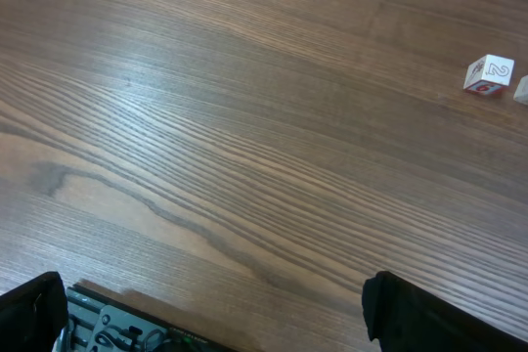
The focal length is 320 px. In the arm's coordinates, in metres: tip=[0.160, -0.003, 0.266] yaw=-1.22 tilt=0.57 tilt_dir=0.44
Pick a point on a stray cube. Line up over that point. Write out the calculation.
Stray cube: at (489, 72)
Spot straight below the gripper: (232, 232)
Gap right in the image ~ 0.281 m
Gap up in the image ~ 0.177 m
Image right, in the arm's axes = (cos(yaw), sin(yaw)) = (cos(-1.22), sin(-1.22)) = (0.344, -0.939)
Image up, in the arm's axes = (-sin(yaw), cos(yaw)) = (0.939, 0.344)
Move = gap right * image right + gap up * image up = 0.281 * (0.344, -0.939) + 0.177 * (0.939, 0.344) = (0.263, -0.203) m
Goal = tip + move = (0.160, -0.003) + (0.263, -0.203) = (0.423, -0.206) m
Length of the move = sqrt(0.263**2 + (-0.203)**2) = 0.332 m
Already lined up (within 0.02 m)? 0.332 >= 0.02, so no
